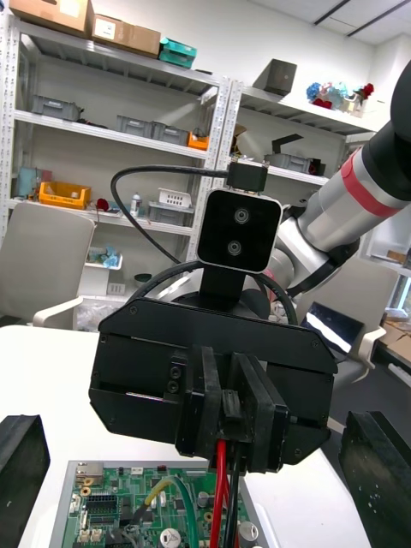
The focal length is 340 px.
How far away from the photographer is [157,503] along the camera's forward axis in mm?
332

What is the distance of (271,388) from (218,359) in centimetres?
5.2

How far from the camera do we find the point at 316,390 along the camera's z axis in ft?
0.535

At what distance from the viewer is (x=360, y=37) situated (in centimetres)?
310.4

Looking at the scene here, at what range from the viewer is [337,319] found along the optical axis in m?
1.787

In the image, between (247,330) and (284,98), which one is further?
(284,98)

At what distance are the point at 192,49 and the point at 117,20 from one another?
20.59 inches

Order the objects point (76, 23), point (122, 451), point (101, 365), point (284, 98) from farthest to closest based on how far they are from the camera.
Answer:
point (284, 98), point (76, 23), point (122, 451), point (101, 365)

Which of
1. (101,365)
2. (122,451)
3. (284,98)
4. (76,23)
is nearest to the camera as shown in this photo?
(101,365)

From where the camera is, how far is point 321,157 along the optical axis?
10.596 feet

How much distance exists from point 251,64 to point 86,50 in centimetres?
141.9

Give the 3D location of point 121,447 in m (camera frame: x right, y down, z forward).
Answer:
(-0.140, 0.301, 0.574)

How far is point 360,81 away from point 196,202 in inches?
84.21

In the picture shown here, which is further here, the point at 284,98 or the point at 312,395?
the point at 284,98

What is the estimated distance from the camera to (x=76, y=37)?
7.320ft

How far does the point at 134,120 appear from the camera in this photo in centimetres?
240.1

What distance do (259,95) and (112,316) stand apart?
2.866 meters

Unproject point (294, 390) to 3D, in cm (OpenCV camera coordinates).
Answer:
(4.5, 5.7, 16.3)

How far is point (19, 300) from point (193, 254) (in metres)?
1.350

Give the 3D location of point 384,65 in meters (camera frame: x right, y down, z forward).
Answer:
(1.685, -1.929, 3.084)

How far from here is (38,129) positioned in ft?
8.590

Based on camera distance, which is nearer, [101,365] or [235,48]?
[101,365]

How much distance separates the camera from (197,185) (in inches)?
104.64
